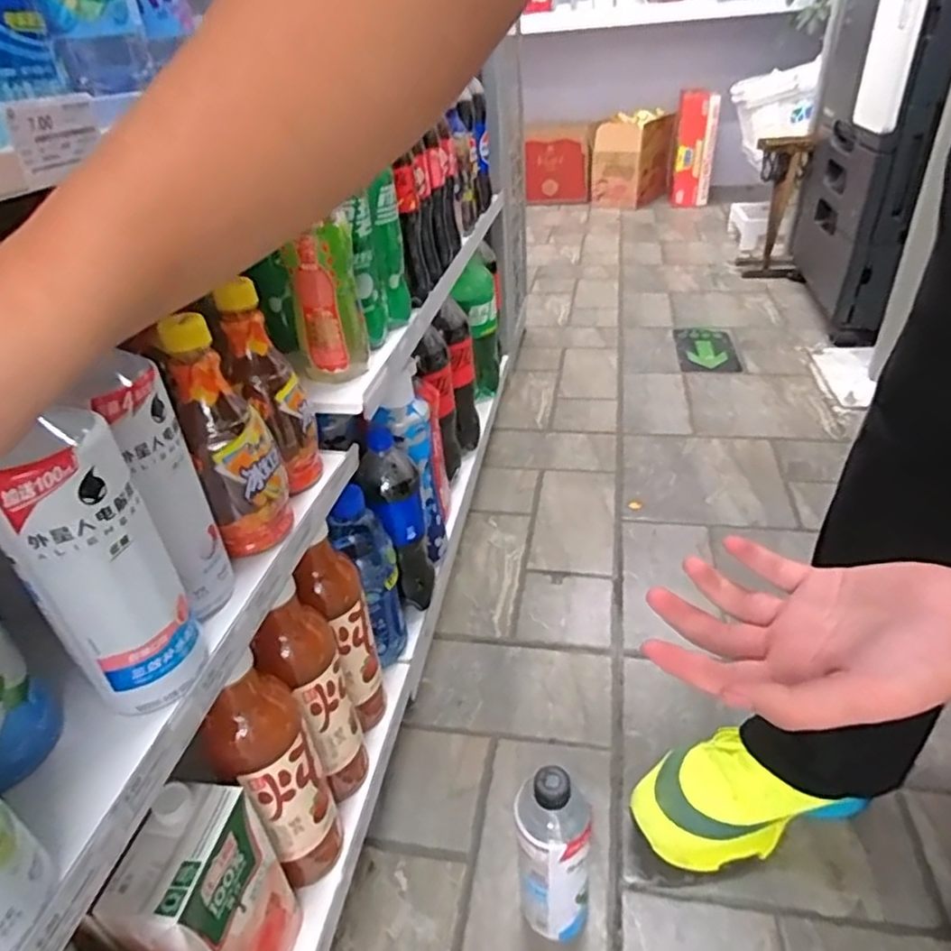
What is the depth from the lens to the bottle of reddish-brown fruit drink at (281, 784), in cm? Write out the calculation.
Edges: (222, 689), (336, 862)
True span parallel to the image plane ~ 17.4 cm
Span in pixels = sqrt((336 - 222)**2 + (862 - 689)**2) = 207 px
Focal length ~ 650 px
Distance from the camera = focal length * true span / span in pixels = 650 * 17.4 / 207 = 54.6 cm
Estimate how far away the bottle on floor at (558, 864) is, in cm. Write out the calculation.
Edges: (550, 764), (563, 942)
True span parallel to the image plane ~ 16.2 cm
Span in pixels = sqrt((563 - 550)**2 + (942 - 764)**2) = 178 px
Distance from the camera = focal length * true span / span in pixels = 650 * 16.2 / 178 = 59.2 cm
